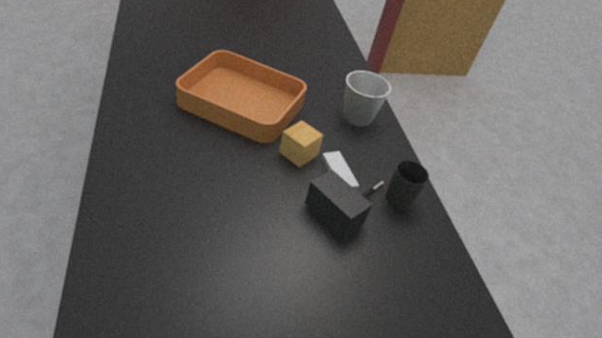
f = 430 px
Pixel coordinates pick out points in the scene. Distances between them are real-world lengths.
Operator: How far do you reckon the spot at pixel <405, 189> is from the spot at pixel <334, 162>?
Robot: 14.2 centimeters
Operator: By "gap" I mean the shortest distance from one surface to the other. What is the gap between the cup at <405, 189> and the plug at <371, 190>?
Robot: 1.1 centimeters
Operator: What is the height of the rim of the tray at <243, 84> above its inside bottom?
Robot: 4.0 centimeters
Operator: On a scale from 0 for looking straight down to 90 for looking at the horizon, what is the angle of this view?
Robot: 46 deg
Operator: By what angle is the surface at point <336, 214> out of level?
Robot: 90 deg
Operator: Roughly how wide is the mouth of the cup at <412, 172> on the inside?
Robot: 5.3 centimeters
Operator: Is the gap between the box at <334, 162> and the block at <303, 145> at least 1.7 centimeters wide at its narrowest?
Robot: No
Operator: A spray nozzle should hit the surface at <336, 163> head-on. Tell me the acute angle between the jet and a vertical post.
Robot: 0 deg
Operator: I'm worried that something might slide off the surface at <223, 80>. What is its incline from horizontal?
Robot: 0 deg
